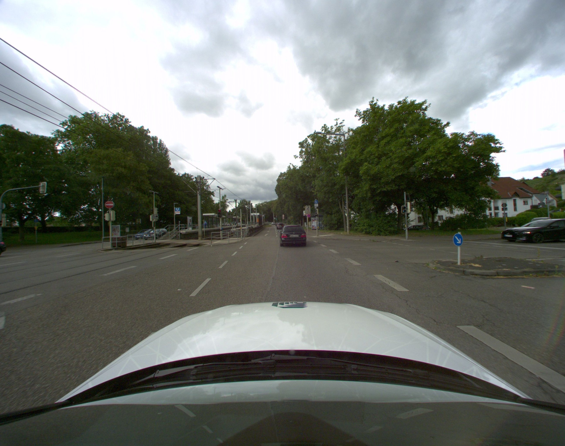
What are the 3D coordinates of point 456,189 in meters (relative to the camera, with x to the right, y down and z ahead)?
(14.14, -2.68, 17.56)

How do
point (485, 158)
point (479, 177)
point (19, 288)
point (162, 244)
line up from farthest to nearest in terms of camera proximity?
point (162, 244) > point (479, 177) > point (485, 158) > point (19, 288)

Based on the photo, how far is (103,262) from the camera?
9.00 meters

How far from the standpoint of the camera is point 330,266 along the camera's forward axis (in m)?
7.32

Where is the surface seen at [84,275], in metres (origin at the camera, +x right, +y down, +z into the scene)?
(-6.16, 1.61, 6.47)

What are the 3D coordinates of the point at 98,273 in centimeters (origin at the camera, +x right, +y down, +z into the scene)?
(-595, 162, 669)

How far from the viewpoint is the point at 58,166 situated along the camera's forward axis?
94.5ft

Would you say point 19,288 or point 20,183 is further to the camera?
point 20,183

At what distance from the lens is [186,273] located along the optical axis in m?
6.53

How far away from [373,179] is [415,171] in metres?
3.19

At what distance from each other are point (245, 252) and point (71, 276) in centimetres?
653

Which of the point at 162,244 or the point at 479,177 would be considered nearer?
the point at 479,177

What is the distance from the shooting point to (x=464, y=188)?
727 inches

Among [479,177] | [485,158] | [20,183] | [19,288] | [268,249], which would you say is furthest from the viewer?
[20,183]

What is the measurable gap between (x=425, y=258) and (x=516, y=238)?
10272mm

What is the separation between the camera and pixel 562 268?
19.2ft

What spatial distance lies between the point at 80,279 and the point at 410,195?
2194 cm

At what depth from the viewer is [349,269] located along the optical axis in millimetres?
6782

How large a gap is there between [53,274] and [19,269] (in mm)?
3387

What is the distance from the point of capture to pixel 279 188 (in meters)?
49.0

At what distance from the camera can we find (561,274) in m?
5.68

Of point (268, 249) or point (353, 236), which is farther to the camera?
point (353, 236)

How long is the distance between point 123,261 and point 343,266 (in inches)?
360
